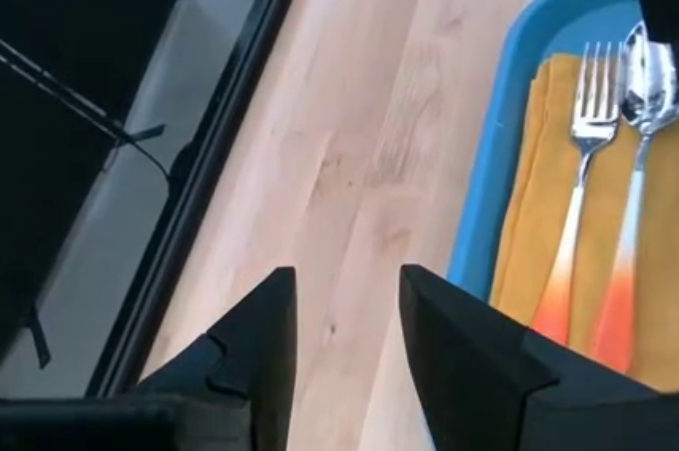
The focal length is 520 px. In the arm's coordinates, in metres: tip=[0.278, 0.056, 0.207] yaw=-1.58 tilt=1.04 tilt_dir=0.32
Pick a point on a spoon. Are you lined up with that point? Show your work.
Spoon: at (660, 75)
Where the gripper would land if it went straight down: (514, 431)
Gap right in the image ≈ 0.121 m
Gap up in the image ≈ 0.165 m
Image right, in the arm's axes = (cos(yaw), sin(yaw)) = (cos(-1.58), sin(-1.58)) = (-0.009, -1.000)
Image up, in the arm's axes = (-sin(yaw), cos(yaw)) = (1.000, -0.009)
Move = gap right · image right + gap up · image up = 0.121 · (-0.009, -1.000) + 0.165 · (1.000, -0.009) = (0.164, -0.122) m
Target = tip + move = (0.278, 0.056) + (0.164, -0.122) = (0.442, -0.066) m
Distance to move = √(0.164² + (-0.122)²) = 0.204 m
Lined up (within 0.02 m)? 0.204 ≥ 0.02, so no
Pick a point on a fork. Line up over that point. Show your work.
Fork: at (597, 100)
Where the gripper would land if it went straight down: (514, 431)
Gap right in the image ≈ 0.091 m
Gap up in the image ≈ 0.176 m
Image right, in the arm's axes = (cos(yaw), sin(yaw)) = (cos(-1.58), sin(-1.58)) = (-0.009, -1.000)
Image up, in the arm's axes = (-sin(yaw), cos(yaw)) = (1.000, -0.009)
Move = gap right · image right + gap up · image up = 0.091 · (-0.009, -1.000) + 0.176 · (1.000, -0.009) = (0.175, -0.093) m
Target = tip + move = (0.278, 0.056) + (0.175, -0.093) = (0.453, -0.037) m
Distance to move = √(0.175² + (-0.093)²) = 0.198 m
Lined up before moving (within 0.02 m)? 0.198 ≥ 0.02, so no
